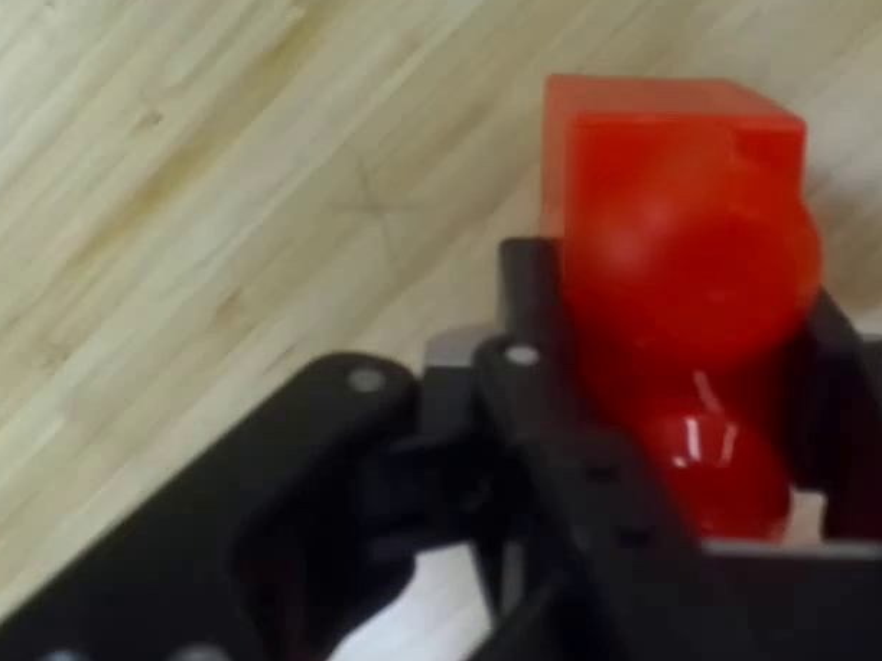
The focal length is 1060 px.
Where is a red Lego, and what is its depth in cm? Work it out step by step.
Pixel: (680, 199)
Edges: (564, 305), (807, 311)
Span in pixels = √((807 − 564)² + (311 − 305)²) = 243 px
True span ≈ 3.2 cm
Depth = focal length × true span ÷ span in pixels = 1060 × 3.2 ÷ 243 = 14.0 cm
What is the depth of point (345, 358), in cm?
12.1
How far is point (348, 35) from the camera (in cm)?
19.6
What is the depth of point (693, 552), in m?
0.087
